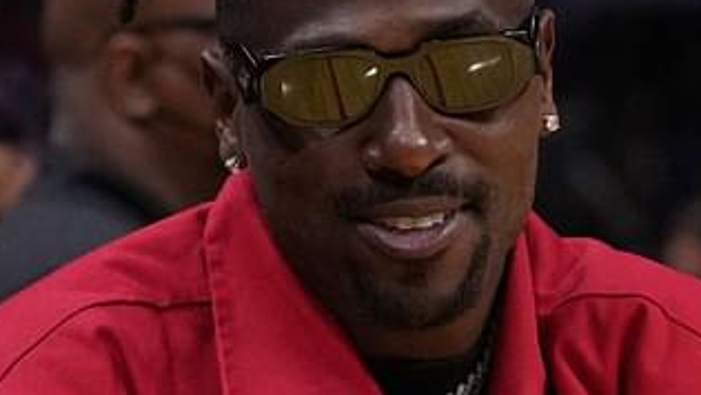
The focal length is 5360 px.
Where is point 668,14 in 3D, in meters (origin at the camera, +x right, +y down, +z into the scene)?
(1.41, -0.81, 23.73)

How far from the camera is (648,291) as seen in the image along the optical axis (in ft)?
15.5

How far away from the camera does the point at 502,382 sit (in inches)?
182

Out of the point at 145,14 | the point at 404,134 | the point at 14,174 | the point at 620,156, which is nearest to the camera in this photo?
the point at 404,134

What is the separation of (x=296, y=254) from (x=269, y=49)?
8.7 inches

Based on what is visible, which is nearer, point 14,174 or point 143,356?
point 143,356

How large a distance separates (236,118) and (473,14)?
0.36m

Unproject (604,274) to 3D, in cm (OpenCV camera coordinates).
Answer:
(23, 7, 482)

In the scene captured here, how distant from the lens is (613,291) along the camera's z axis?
4.76m

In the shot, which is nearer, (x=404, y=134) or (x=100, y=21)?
(x=404, y=134)

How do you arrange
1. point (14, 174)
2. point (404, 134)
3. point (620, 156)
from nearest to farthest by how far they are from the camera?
1. point (404, 134)
2. point (14, 174)
3. point (620, 156)

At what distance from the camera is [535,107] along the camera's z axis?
4.59 m

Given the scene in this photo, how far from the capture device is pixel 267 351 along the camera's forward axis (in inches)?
179

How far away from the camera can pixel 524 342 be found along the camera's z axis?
464 centimetres

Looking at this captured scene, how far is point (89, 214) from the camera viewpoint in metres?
6.57

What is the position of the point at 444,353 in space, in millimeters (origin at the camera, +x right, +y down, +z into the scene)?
(82, 136, 4663)

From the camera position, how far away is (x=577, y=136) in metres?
18.2

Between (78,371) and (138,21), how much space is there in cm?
246

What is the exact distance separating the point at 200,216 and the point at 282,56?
0.41 metres

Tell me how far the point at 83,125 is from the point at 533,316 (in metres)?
2.34

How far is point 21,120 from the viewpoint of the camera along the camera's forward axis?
8444 mm

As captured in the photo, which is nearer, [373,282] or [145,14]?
[373,282]

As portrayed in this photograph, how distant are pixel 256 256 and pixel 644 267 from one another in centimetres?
40
